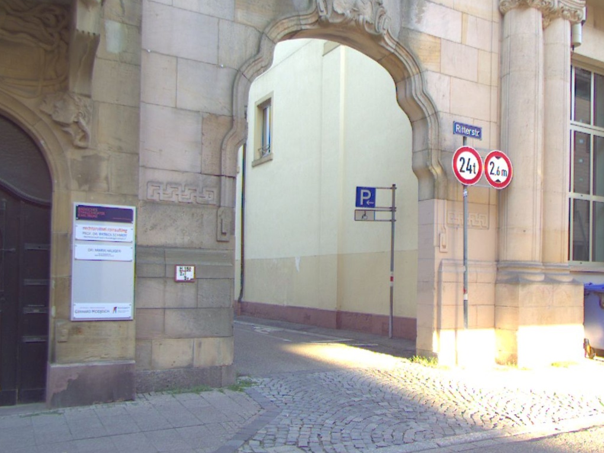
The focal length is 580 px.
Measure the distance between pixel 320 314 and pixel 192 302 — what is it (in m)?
7.44

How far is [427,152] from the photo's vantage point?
360 inches

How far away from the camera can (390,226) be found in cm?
1209

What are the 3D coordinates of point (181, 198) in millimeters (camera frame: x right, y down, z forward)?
(-1474, -313, 7236)

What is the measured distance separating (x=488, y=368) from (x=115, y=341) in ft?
17.7

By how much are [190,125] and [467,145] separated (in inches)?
172

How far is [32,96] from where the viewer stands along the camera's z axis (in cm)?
612

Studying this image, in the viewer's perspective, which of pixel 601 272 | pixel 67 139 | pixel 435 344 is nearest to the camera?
pixel 67 139

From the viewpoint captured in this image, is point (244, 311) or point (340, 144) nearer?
point (340, 144)

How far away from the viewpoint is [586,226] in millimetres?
11368

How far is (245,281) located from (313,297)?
444 cm

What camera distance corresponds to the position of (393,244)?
12.0 meters

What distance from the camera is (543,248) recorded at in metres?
9.73

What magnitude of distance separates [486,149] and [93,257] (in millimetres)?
6170

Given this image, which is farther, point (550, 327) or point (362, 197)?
point (362, 197)

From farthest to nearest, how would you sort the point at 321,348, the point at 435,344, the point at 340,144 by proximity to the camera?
the point at 340,144
the point at 321,348
the point at 435,344

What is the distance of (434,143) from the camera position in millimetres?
9171

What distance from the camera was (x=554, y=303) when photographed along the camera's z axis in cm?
952

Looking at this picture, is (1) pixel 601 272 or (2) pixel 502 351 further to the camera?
(1) pixel 601 272

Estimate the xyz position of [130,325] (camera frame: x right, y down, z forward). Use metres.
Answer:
(-1.97, 1.10, 6.74)

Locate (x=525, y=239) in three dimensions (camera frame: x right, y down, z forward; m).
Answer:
(3.65, 0.21, 9.39)

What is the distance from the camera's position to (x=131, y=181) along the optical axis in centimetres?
685

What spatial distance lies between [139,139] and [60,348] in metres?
2.48
